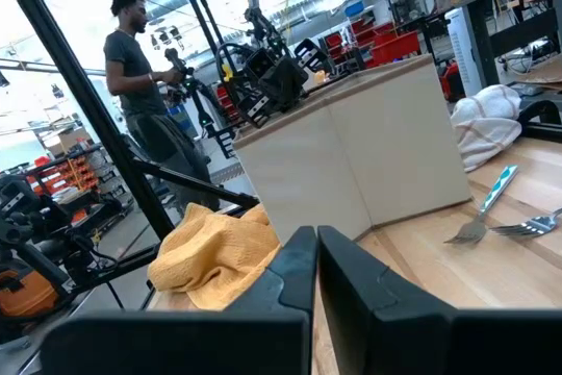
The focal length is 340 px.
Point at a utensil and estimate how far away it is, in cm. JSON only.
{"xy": [473, 230], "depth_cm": 38.8}
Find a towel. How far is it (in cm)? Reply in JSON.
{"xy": [486, 126], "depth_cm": 53.3}
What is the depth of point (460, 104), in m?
0.57
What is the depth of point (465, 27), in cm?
206.5
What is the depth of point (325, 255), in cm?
8.7
